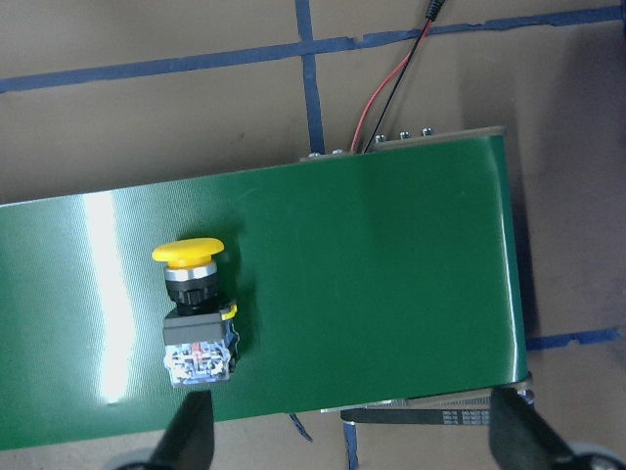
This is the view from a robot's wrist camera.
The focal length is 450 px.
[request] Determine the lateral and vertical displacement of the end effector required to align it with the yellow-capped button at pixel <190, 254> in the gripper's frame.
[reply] left by 8.3 centimeters; up by 3.6 centimeters
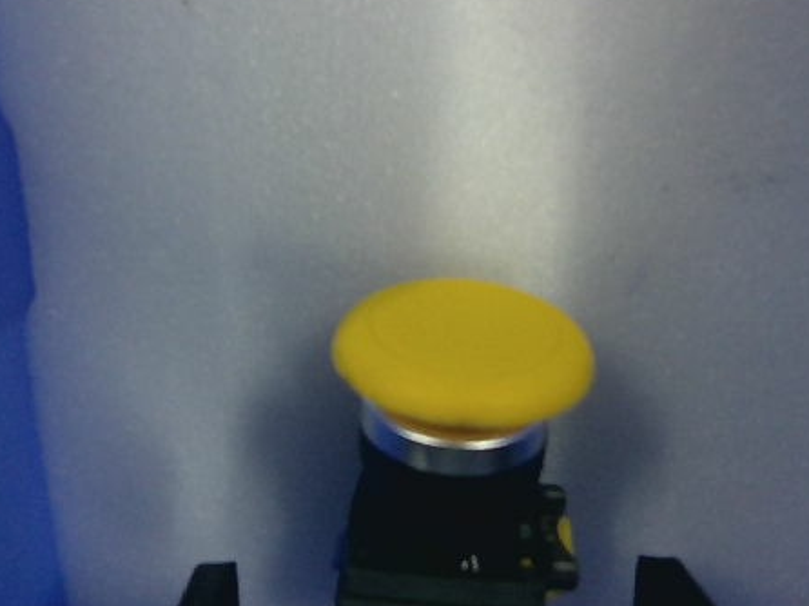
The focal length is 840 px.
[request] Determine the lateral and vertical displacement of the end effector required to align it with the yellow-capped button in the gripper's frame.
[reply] right by 0.3 centimeters; up by 5.1 centimeters
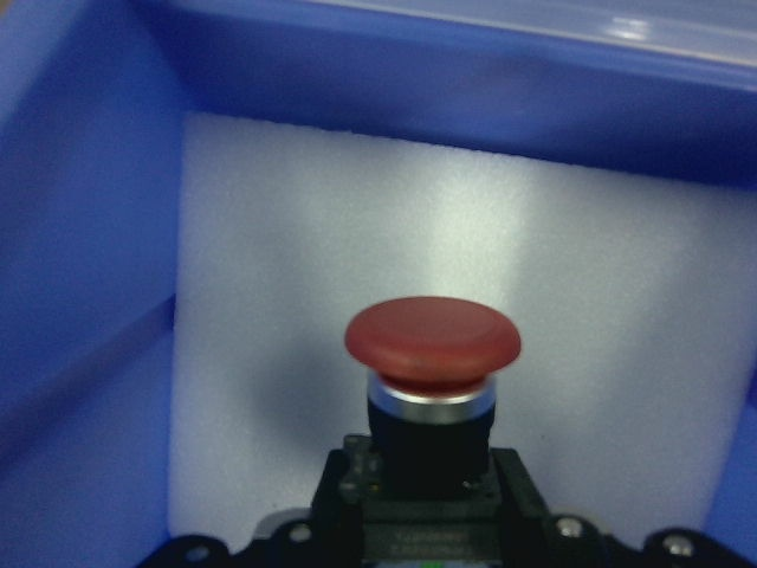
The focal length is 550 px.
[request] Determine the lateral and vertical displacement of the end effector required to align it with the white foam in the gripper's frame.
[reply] right by 6.0 centimeters; up by 6.0 centimeters
